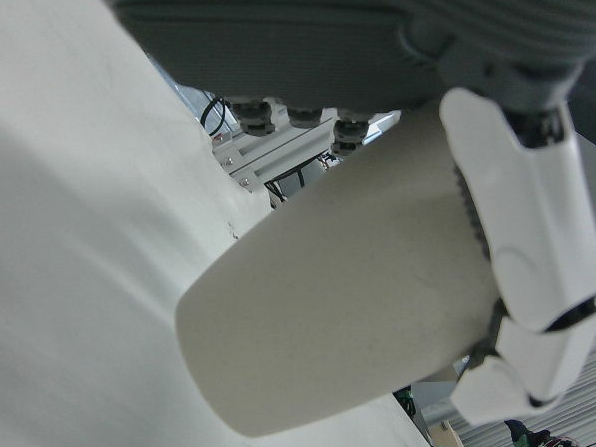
what is distance of pixel (411, 303) to the camera
Give it in cm. A rough figure will do. Answer: Estimated at 11cm.
what is distance of pixel (209, 83) to the camera
Give it in cm. A rough figure will do. Answer: Estimated at 9cm.
what is distance of pixel (100, 28) to the camera
Give it in cm. A rough figure will do. Answer: Estimated at 37cm.
what is distance of pixel (227, 68) to the camera
Give it in cm. A rough figure will do. Answer: Estimated at 8cm.
